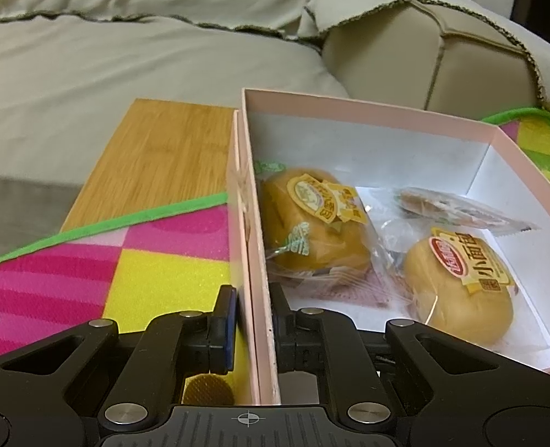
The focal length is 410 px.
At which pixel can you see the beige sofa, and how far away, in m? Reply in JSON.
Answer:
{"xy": [53, 74], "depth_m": 0.535}

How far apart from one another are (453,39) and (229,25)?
0.646 metres

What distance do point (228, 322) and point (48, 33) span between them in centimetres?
82.9

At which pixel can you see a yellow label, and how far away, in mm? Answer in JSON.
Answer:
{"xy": [325, 199], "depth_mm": 217}

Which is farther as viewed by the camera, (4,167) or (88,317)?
(4,167)

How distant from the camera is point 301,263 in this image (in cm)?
19.5

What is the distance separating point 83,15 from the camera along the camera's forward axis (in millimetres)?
818

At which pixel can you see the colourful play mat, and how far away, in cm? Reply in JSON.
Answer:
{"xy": [158, 266], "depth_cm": 20.9}

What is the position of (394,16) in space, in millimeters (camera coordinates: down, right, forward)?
(-264, 160, 470)

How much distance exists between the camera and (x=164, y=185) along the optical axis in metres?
0.277

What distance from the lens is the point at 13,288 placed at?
174mm

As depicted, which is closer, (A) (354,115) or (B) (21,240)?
(A) (354,115)

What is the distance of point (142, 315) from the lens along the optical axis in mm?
183

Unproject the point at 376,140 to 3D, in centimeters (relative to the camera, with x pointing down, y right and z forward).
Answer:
(-5.4, 6.8, 26.4)

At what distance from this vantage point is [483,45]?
0.361 m

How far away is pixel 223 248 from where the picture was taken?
0.230 metres

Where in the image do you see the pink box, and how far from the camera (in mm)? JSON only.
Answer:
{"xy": [537, 184], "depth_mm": 222}

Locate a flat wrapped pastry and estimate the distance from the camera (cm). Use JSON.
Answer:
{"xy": [457, 208], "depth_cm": 25.4}

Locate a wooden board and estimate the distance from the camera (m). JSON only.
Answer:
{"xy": [163, 156], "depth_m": 0.306}

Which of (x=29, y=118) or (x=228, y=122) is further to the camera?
(x=29, y=118)

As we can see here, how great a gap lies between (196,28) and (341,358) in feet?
2.745

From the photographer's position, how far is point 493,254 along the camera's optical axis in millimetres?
211

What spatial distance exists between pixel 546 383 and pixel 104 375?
0.090 meters
